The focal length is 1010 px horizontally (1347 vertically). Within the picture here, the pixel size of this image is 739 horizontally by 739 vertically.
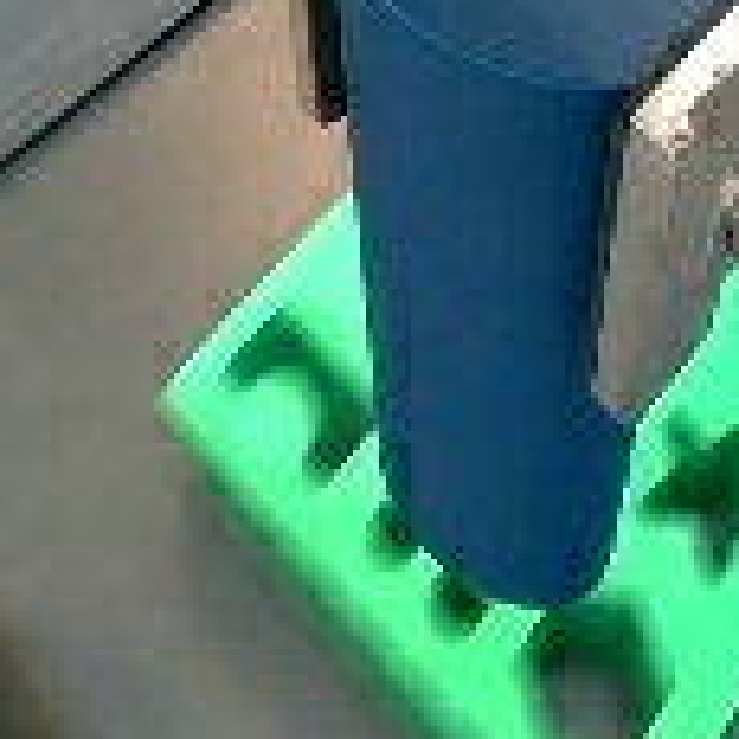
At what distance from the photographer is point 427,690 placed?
0.35 meters

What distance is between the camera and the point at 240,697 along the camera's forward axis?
1.341 ft

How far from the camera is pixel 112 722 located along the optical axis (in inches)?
16.07

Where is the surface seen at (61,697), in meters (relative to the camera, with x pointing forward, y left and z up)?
(0.415, 0.125, -0.100)

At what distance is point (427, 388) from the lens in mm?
162

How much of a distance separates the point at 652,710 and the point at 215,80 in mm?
345

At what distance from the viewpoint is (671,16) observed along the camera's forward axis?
0.12 metres

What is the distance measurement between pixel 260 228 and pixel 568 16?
15.94 inches

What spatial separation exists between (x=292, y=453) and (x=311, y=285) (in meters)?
0.06

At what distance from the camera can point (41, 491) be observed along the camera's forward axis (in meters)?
0.46

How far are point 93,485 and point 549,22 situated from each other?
0.38 metres

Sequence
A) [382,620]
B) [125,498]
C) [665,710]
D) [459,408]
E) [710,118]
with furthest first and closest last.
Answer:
[125,498] > [382,620] > [665,710] > [459,408] > [710,118]

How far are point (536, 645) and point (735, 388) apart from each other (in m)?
0.11

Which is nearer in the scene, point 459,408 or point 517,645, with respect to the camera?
point 459,408

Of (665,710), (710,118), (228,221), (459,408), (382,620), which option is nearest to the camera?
(710,118)

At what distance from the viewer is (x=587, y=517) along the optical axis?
6.88 inches

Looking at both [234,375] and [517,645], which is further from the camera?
[234,375]

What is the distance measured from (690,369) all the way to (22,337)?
311 mm

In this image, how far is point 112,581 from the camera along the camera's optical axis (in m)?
0.43

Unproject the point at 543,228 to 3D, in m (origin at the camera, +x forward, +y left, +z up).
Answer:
(0.131, -0.023, 0.014)

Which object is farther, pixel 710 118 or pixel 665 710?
pixel 665 710

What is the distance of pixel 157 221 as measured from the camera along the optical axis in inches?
20.46

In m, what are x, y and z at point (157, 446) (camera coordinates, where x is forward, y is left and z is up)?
(0.463, 0.095, -0.026)
